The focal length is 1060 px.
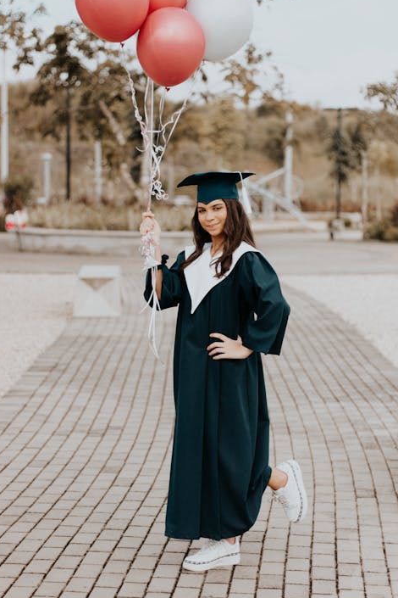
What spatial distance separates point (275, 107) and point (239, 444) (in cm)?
1750

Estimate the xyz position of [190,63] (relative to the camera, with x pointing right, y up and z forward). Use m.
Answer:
(-0.04, 1.12, 5.02)

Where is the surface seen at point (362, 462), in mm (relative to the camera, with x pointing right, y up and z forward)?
(1015, -1017, 6604)

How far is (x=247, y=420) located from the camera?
14.9 feet

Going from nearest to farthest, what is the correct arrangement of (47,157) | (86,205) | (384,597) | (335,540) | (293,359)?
1. (384,597)
2. (335,540)
3. (293,359)
4. (86,205)
5. (47,157)

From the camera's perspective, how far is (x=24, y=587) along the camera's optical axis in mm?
4409

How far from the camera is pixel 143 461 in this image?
6.67 m

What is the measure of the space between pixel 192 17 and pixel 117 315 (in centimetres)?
890

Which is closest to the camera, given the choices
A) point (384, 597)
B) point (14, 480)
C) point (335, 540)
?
point (384, 597)

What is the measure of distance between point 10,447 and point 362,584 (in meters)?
3.19

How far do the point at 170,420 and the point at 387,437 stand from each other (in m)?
1.61

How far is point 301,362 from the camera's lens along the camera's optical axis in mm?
10359

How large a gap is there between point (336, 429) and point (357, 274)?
13324 millimetres

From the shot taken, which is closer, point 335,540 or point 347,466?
point 335,540

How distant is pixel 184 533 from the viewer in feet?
14.7

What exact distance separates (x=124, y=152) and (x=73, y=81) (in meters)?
7.63

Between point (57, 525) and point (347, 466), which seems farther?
point (347, 466)

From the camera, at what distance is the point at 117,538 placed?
510cm

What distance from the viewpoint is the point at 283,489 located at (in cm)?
483

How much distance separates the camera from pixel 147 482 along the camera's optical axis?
617cm

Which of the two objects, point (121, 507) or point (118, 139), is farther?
point (118, 139)

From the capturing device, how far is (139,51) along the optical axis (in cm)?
503

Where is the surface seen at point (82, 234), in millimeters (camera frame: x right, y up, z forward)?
(-2753, 1522, 25081)
